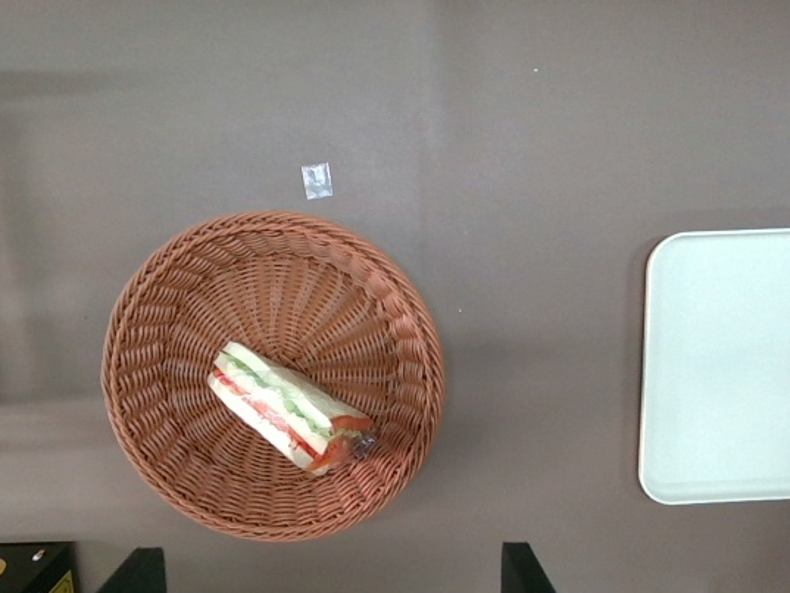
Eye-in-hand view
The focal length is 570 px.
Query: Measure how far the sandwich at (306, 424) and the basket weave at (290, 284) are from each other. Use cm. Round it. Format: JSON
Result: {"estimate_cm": 14}
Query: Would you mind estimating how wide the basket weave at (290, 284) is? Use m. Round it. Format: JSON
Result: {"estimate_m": 0.29}
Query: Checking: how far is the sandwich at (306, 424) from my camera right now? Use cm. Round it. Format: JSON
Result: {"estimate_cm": 44}
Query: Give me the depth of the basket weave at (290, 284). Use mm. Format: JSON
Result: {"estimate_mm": 520}
